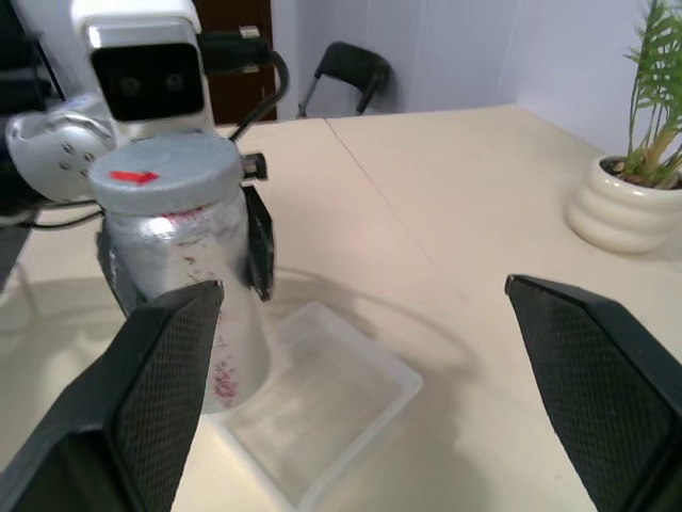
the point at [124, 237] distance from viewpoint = 14 centimeters
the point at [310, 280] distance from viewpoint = 40 centimeters
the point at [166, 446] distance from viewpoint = 7 centimeters
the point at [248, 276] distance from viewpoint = 17 centimeters
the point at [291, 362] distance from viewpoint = 33 centimeters
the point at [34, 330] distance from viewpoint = 35 centimeters
